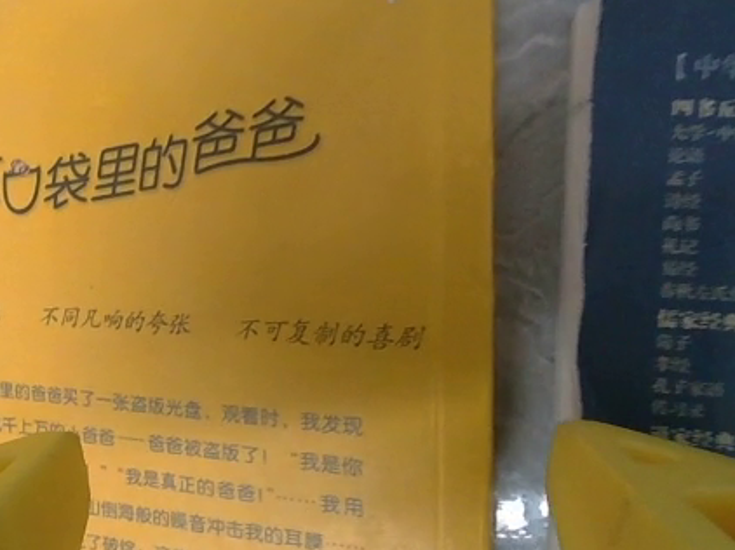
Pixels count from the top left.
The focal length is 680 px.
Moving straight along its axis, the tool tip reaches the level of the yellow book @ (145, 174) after 44 millimetres.
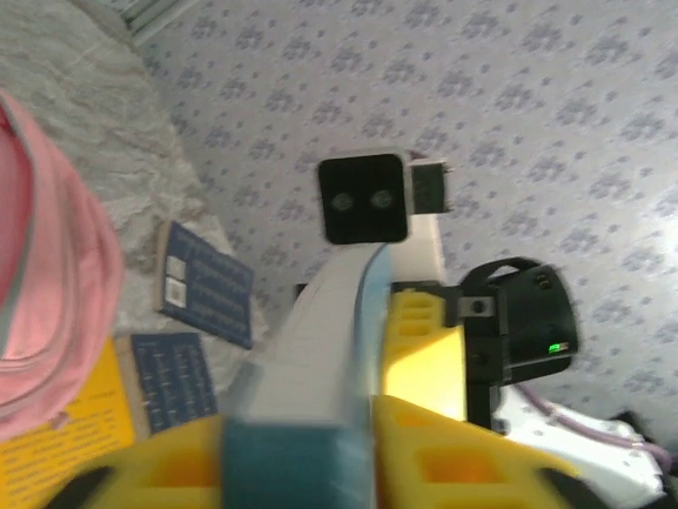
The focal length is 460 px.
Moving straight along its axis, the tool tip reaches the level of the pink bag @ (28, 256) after 194 millimetres.
